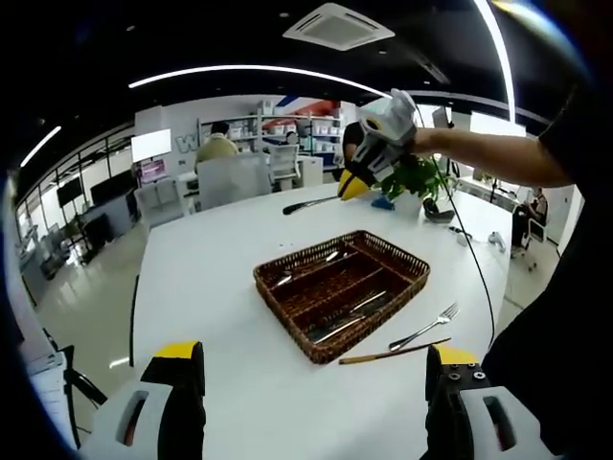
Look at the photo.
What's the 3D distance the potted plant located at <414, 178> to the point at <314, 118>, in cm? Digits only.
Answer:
474.8
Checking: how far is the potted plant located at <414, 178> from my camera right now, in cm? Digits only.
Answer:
72.2
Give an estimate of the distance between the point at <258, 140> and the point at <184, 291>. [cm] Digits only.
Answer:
445.5
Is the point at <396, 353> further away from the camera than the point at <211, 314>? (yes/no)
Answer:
No
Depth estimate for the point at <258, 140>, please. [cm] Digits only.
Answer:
393.3
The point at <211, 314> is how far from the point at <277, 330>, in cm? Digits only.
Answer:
15.2
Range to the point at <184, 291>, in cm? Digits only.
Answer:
42.4
